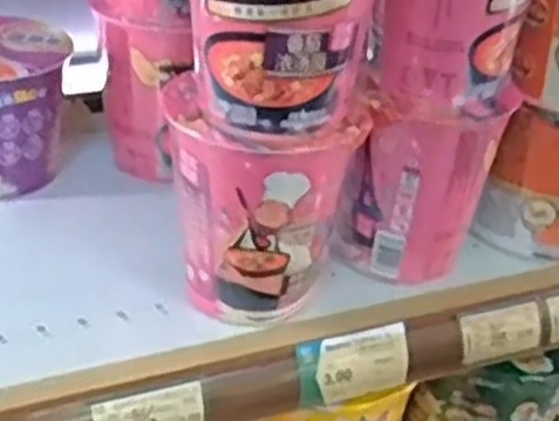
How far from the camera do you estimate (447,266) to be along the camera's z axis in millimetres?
586

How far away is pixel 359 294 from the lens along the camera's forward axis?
589 millimetres

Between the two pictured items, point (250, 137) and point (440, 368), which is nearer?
point (250, 137)

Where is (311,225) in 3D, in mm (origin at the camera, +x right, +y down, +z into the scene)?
(17, 8, 500)

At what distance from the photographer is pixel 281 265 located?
0.507m

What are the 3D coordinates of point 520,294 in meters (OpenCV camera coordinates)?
(0.149, 0.052, 0.578)

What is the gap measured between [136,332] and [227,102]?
0.471 feet

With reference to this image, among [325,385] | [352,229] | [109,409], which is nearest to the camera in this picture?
[109,409]

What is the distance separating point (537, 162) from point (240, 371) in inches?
9.01

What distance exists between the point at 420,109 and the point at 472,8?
0.064m

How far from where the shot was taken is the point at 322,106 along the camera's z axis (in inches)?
18.48

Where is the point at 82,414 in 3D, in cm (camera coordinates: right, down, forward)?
(-9.7, 10.1, 46.1)

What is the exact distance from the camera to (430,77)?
1.689 feet

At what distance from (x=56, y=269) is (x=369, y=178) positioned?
196 mm

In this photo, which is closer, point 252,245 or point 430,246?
point 252,245

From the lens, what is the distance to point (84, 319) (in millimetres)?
523

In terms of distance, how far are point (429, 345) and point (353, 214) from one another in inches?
3.63

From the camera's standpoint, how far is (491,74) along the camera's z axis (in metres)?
0.523

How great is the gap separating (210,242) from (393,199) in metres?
0.115

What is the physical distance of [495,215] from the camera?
0.620m

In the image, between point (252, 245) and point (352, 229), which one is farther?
point (352, 229)

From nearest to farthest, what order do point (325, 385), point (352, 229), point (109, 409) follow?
point (109, 409), point (325, 385), point (352, 229)

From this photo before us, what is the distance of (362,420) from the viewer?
1.964 feet
